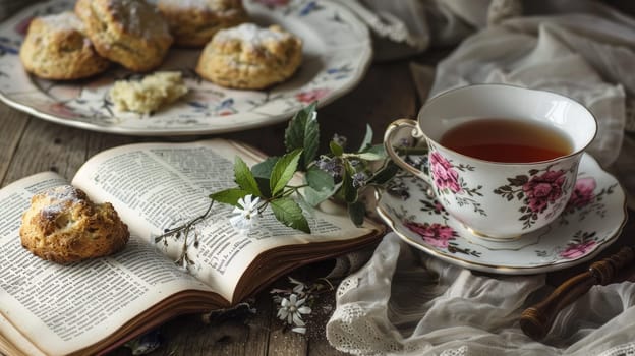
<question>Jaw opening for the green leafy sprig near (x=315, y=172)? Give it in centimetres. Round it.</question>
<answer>Approximately 7 centimetres.</answer>
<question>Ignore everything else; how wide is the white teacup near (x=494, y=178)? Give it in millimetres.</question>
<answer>Approximately 89 millimetres.</answer>
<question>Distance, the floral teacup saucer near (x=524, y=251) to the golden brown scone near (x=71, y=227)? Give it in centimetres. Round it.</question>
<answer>Approximately 26 centimetres.</answer>
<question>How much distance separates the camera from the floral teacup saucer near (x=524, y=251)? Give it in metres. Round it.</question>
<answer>Approximately 0.73 metres.</answer>
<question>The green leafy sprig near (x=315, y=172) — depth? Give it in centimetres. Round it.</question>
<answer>Approximately 75 centimetres.</answer>
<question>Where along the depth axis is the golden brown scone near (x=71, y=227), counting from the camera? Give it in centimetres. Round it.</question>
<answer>Approximately 70 centimetres.</answer>
